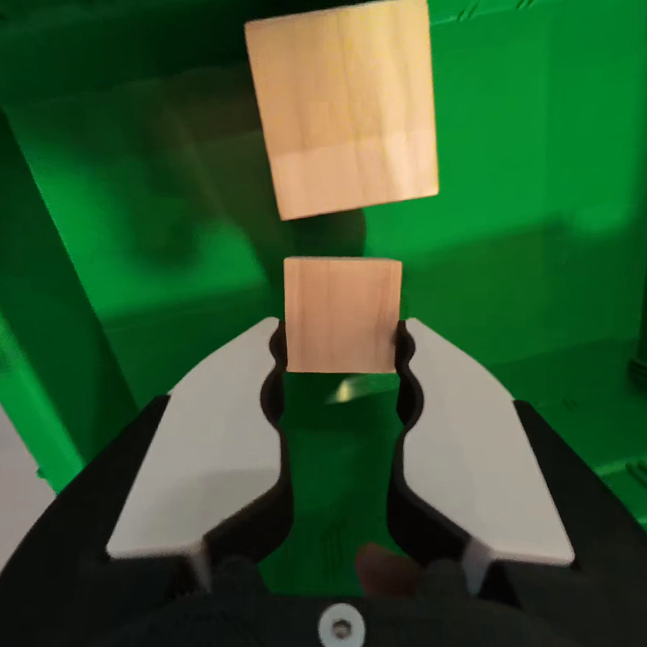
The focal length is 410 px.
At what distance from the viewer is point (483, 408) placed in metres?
0.090

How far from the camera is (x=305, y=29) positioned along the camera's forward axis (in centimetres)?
11.5

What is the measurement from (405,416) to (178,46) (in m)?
0.138

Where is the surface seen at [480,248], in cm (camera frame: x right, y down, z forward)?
(7.4, -3.4, 18.8)

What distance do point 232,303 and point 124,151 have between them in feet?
0.235

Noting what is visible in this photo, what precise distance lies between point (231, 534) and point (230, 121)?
0.153 meters

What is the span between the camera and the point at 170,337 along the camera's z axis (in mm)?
193

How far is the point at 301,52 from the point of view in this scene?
117mm

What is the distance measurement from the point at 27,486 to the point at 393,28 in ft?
0.858

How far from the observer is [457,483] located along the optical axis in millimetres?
71

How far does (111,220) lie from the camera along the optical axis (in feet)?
0.578

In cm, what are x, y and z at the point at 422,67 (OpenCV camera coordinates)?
(2.8, -7.2, 11.9)

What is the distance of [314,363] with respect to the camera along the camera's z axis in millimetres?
142

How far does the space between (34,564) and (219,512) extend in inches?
1.05

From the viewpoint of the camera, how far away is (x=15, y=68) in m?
0.136

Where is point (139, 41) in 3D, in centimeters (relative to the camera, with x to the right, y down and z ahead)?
(-5.6, -8.6, 13.4)

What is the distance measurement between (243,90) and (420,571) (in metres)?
0.181

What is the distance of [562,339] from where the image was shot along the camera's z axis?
0.205 metres
